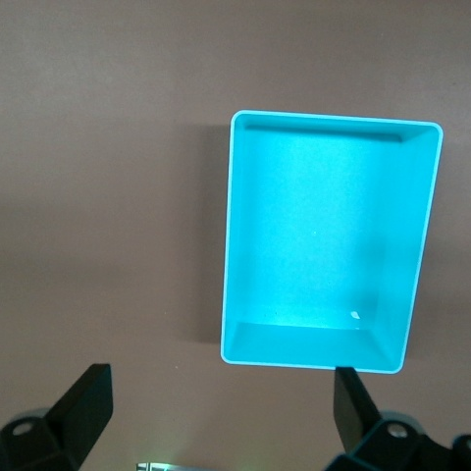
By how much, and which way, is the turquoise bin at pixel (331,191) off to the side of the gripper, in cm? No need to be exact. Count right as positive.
13
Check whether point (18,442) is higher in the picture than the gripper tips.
no
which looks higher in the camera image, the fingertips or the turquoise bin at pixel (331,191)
the turquoise bin at pixel (331,191)
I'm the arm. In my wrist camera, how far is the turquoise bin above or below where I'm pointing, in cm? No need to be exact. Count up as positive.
8
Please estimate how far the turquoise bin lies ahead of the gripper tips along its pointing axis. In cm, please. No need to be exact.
39
